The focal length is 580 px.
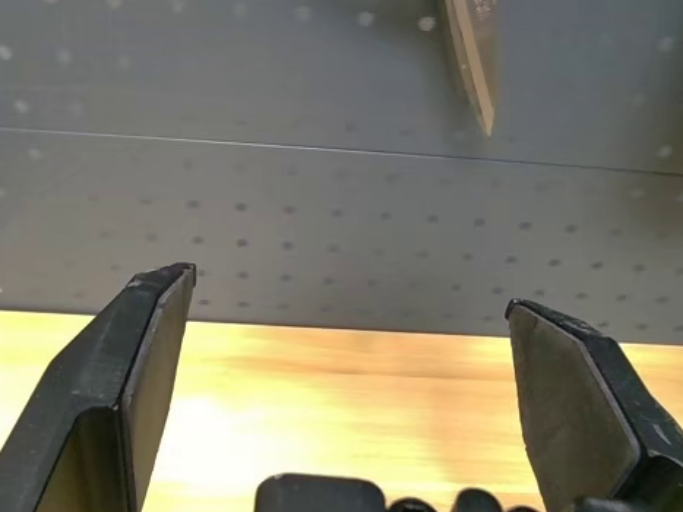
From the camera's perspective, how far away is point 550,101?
0.805ft

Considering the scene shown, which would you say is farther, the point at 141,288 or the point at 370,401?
the point at 370,401

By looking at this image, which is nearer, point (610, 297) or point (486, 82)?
point (486, 82)

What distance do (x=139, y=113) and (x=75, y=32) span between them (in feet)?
0.125

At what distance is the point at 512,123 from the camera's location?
0.824ft

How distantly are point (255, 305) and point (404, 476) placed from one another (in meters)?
0.121

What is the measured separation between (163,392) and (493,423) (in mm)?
230

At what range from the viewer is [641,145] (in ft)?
0.863

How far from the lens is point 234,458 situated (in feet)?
0.910

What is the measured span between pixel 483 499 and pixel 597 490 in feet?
0.101

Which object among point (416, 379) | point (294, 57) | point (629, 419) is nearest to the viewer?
point (629, 419)

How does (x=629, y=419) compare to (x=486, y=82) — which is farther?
(x=486, y=82)

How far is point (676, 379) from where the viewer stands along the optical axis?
31.8cm

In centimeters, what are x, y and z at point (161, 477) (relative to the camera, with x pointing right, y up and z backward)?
(-8.8, -10.8, -27.0)

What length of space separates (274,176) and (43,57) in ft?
0.343

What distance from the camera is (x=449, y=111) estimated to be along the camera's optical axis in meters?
0.246

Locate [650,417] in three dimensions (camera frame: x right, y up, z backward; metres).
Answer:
(0.045, -0.024, -0.084)

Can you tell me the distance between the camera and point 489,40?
21.1cm

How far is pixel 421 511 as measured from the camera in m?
0.066

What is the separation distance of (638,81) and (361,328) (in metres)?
0.187

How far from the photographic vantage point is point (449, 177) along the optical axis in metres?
0.269

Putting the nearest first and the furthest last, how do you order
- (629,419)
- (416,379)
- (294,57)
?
(629,419) < (294,57) < (416,379)

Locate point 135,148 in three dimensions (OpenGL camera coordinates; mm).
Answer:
(-92, 47, -251)
